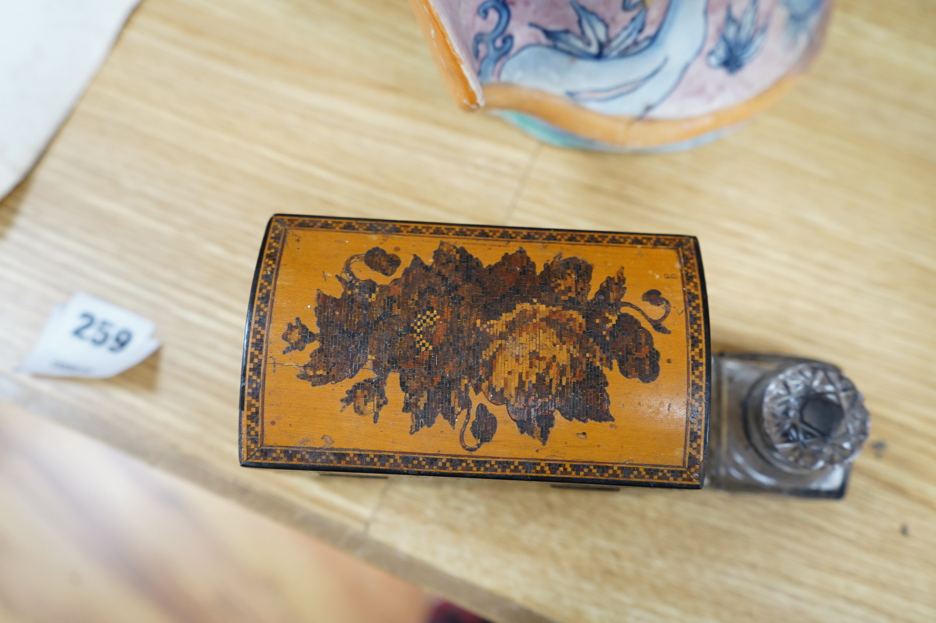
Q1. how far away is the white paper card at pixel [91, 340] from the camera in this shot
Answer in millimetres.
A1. It's roughly 297 millimetres from the lens.

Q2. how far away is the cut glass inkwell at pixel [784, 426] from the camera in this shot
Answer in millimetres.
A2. It's roughly 248 millimetres from the lens.

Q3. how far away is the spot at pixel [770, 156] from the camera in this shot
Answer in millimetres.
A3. It's roughly 319 millimetres from the lens.

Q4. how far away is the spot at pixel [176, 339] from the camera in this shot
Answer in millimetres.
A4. It's roughly 302 millimetres from the lens.

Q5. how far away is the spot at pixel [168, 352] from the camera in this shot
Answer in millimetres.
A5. It's roughly 301 millimetres from the lens.

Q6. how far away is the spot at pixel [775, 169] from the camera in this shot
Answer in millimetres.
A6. It's roughly 317 millimetres from the lens.

